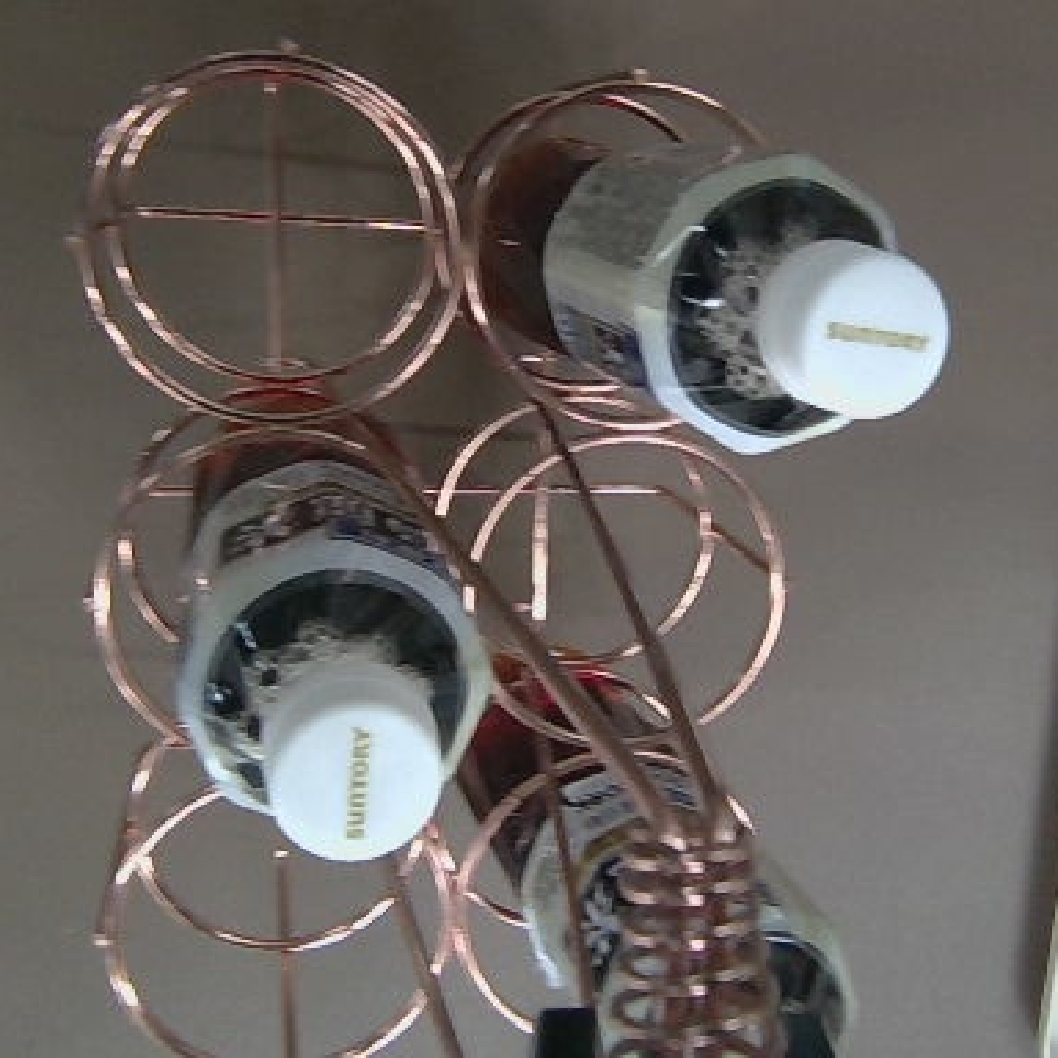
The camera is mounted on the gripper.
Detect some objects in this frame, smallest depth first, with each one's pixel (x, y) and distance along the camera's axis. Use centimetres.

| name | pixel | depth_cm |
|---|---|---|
| plastic bottle | [764, 301] | 26.3 |
| copper wire bottle rack | [271, 241] | 44.6 |

